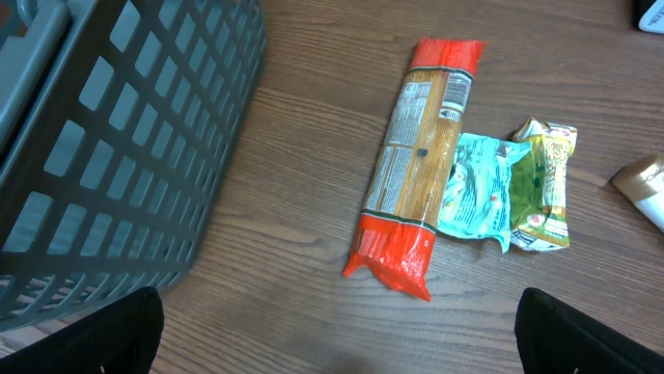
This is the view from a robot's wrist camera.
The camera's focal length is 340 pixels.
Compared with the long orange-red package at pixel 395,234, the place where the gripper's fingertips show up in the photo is lower.
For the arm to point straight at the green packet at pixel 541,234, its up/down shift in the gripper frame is 105 millimeters down.
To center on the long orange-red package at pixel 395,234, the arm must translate right.
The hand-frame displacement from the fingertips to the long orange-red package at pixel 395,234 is 60 millimeters to the right, 112 millimeters down and 202 millimeters forward.
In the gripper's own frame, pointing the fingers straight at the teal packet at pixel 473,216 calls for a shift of 141 millimeters to the right and 102 millimeters down.
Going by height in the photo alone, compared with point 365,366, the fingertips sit higher.
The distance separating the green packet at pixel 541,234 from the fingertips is 293 millimeters.
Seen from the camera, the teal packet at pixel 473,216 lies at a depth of 337 millimeters.
